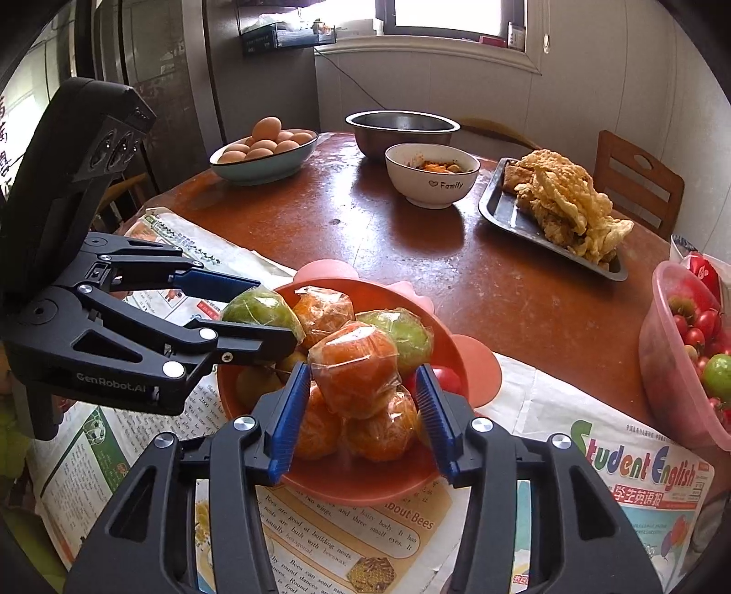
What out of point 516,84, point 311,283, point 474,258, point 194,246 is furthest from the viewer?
point 516,84

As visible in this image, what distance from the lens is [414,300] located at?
18.3cm

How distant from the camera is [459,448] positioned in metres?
0.069

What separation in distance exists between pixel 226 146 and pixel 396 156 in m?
0.320

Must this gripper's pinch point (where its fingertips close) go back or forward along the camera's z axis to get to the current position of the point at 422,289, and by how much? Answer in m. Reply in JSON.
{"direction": "forward", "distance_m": 0.099}

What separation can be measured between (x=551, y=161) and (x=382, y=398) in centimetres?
34.3

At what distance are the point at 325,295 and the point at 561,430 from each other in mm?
182

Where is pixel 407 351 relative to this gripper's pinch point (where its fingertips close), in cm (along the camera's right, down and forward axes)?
(2.3, -1.0, 1.7)

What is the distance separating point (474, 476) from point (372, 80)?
1244 millimetres

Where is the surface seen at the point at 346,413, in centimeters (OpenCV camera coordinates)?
(-0.7, 4.9, 11.6)

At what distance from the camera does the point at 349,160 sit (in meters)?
0.433

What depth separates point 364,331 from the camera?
121 millimetres

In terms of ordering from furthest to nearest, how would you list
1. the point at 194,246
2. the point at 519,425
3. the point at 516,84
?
the point at 516,84 → the point at 194,246 → the point at 519,425

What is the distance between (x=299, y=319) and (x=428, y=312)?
81mm

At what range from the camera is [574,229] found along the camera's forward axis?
247 millimetres

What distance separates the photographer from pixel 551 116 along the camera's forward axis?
0.693m

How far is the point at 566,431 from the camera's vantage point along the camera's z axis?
0.438ft

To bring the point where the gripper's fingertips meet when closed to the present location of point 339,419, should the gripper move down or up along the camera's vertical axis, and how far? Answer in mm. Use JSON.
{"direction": "down", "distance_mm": 20}

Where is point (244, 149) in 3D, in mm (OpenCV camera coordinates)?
(-198, -255, 391)

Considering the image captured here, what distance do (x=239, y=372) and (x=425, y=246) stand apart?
201 millimetres

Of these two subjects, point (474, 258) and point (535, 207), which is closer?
point (474, 258)

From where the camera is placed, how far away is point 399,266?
24.8 centimetres

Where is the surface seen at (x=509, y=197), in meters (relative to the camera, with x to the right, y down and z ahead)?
(0.212, -0.150, 0.346)

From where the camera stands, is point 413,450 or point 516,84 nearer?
point 413,450

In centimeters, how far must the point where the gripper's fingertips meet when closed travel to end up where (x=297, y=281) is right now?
9.8

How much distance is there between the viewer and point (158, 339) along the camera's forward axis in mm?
86

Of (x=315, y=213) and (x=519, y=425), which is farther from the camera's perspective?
(x=315, y=213)
